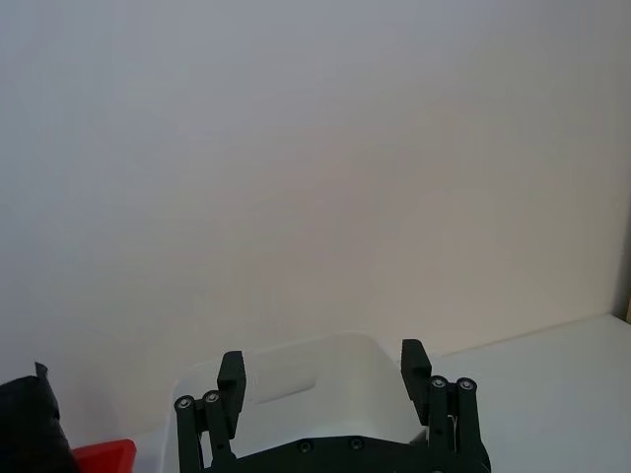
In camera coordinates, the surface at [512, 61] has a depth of 40.9 cm.
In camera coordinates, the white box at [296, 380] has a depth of 40.2 cm.
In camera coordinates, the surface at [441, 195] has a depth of 44.7 cm.
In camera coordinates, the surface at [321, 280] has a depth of 45.0 cm.
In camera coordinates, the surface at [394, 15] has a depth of 36.9 cm.
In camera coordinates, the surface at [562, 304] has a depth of 54.1 cm.
